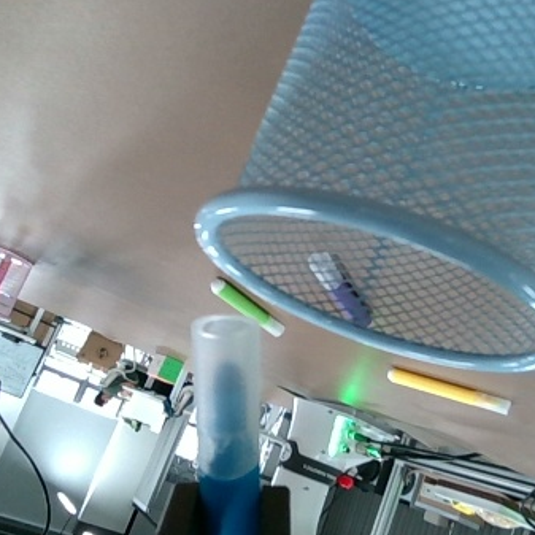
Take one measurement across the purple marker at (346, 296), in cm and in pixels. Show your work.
Actual span ≈ 2.7 cm
Edge pixels: (317, 252), (366, 326)
Span in pixels = √((366 - 317)² + (326 - 252)²) = 89 px
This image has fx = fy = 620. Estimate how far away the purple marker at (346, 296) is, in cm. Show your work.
Depth = focal length · actual span / span in pixels = 620 · 2.7 / 89 = 18.8 cm
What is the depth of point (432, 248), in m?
0.101
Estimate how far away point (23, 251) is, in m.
0.863
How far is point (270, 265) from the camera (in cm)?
17.3
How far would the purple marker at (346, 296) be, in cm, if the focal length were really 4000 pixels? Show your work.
Depth = focal length · actual span / span in pixels = 4000 · 2.7 / 89 = 121.3 cm
